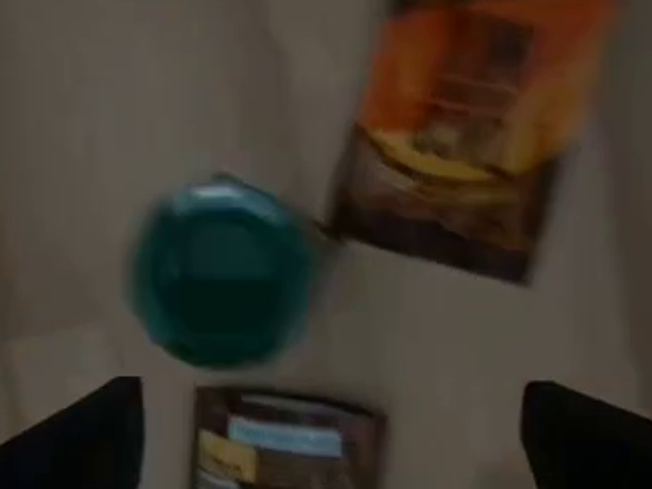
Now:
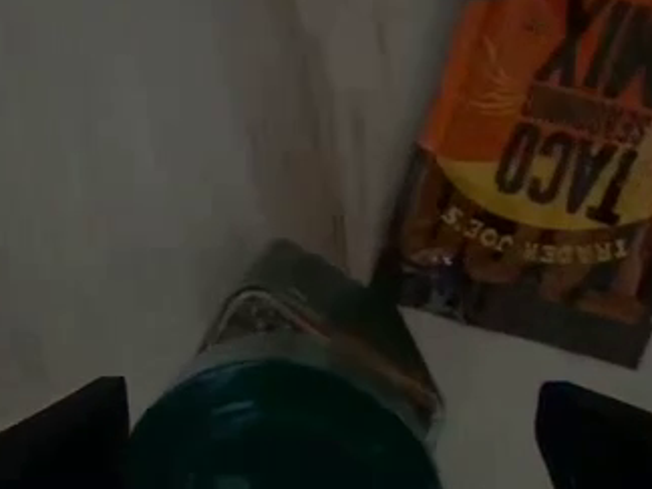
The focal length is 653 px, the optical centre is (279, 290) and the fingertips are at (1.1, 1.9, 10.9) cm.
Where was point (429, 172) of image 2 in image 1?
[364, 140]
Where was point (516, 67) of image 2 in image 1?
[420, 64]
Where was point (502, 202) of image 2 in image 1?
[417, 159]
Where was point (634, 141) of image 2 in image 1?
[509, 114]
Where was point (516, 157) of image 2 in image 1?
[424, 128]
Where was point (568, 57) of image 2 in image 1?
[454, 55]
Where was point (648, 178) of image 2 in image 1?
[522, 140]
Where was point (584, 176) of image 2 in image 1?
[475, 139]
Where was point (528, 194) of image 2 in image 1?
[435, 153]
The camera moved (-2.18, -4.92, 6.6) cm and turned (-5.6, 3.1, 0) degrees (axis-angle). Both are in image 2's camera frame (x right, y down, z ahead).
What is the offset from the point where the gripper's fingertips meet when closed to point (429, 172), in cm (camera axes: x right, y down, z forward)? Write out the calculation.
Match in image 1: (364, 140)
Lens distortion: small
Without the rotation = (364, 140) rotated by (5.6, -3.1, 0) degrees = (330, 72)
Disparity in y = 72 − 172 = -100 px
Pixels from centre = 72 − 290 = -218 px
Depth = (focal length × move down − pixels from centre × move ahead) ÷ disparity = (653 × (-4.92) − (-218) × 6.6) ÷ (-100) = (-3212.76 − (-1438.8)) ÷ (-100) = -1773.96 ÷ (-100) = 17.7 cm
Right of the camera = (x − centre x) × depth ÷ focal length = (429 − 279) × 17.7 ÷ 653 = 4.1 cm
Down from the camera = (y − centre y) × depth ÷ focal length = (172 − 290) × 17.7 ÷ 653 = -3.2 cm
From the fingertips = (right, down, depth) − fingertips = (4.1, -3.2, 17.7) − (1.1, 1.9, 10.9) = (3.0, -5.1, 6.8) cm
Is that point where the fingertips would close? no
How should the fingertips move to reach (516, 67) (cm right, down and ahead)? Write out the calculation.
Match in image 1: (420, 64)
Lens distortion: small
Without the rotation = (420, 64) rotated by (5.6, -3.1, 0) degrees = (388, -7)
Disparity in x = 388 − 516 = -128 px
Pixels from centre = 388 − 279 = 109 px
Depth = (focal length × move right − pixels from centre × move ahead) ÷ disparity = (653 × (-2.18) − 109 × 6.6) ÷ (-128) = (-1423.54 − 719.4) ÷ (-128) = -2142.94 ÷ (-128) = 16.7 cm
Right of the camera = (x − centre x) × depth ÷ focal length = (516 − 279) × 16.7 ÷ 653 = 6.1 cm
Down from the camera = (y − centre y) × depth ÷ focal length = (67 − 290) × 16.7 ÷ 653 = -5.7 cm
From the fingertips = (right, down, depth) − fingertips = (6.1, -5.7, 16.7) − (1.1, 1.9, 10.9) = (5.0, -7.6, 5.8) cm
Is that point where the fingertips would close? no
